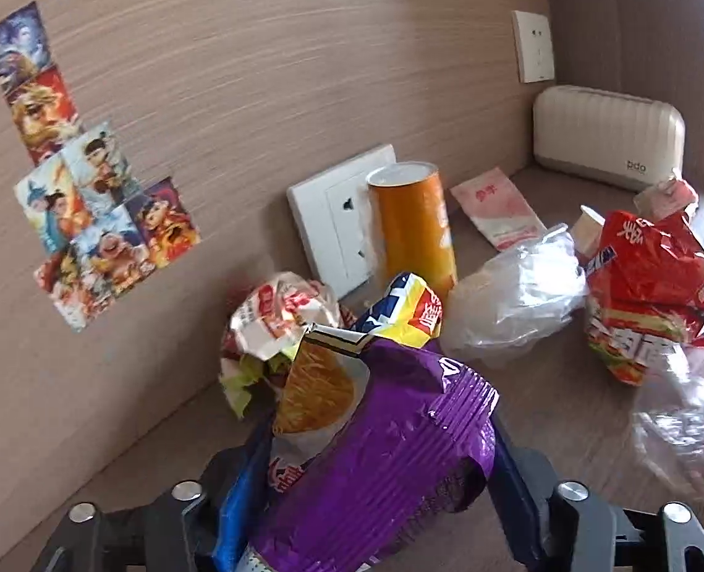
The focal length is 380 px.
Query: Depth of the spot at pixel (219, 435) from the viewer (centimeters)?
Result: approximately 18 centimeters
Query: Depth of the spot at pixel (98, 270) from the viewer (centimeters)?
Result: approximately 16 centimeters
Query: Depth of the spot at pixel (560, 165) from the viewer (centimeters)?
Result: approximately 36 centimeters
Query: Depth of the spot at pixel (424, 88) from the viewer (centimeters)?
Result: approximately 25 centimeters
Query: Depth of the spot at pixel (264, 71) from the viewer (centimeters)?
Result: approximately 18 centimeters
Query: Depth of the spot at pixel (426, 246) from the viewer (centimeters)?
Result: approximately 19 centimeters
